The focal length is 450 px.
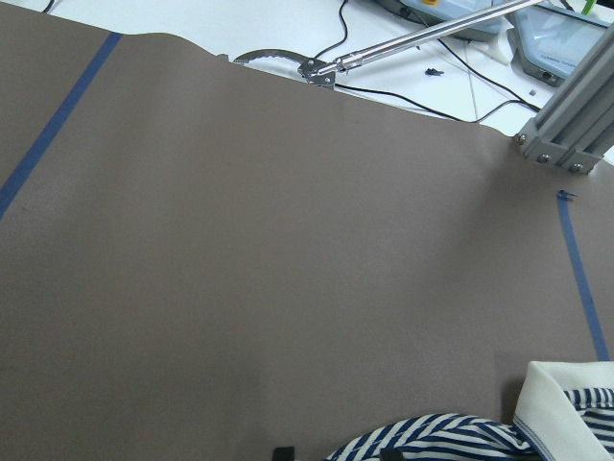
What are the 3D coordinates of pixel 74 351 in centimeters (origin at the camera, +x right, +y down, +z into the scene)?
(-12.0, 6.1, 22.9)

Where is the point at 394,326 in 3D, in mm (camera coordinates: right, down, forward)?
(55, 58, 281)

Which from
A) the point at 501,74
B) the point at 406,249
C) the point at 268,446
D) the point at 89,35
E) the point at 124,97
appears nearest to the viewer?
the point at 268,446

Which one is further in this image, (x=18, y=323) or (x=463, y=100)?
(x=463, y=100)

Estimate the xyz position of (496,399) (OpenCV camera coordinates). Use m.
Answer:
(0.114, 0.100, 0.270)

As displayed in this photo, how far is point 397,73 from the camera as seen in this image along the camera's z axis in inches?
24.87

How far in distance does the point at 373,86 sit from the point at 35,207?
0.46 meters

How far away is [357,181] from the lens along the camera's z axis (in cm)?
34.5

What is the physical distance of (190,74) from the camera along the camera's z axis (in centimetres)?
37.0

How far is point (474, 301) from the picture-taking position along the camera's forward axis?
0.31m

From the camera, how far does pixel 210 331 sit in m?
0.25

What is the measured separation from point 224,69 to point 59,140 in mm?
150

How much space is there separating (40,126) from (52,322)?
14.8 centimetres

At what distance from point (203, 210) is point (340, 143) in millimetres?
131

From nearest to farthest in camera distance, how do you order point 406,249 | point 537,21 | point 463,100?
point 406,249 → point 463,100 → point 537,21

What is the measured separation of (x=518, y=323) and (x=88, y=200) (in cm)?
29.4

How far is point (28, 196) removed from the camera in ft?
0.90

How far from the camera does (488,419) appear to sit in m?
0.26

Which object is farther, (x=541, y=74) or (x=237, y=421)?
(x=541, y=74)

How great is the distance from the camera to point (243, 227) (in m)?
0.30

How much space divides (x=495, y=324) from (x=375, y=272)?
87 mm

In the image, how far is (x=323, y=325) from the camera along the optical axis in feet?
0.89
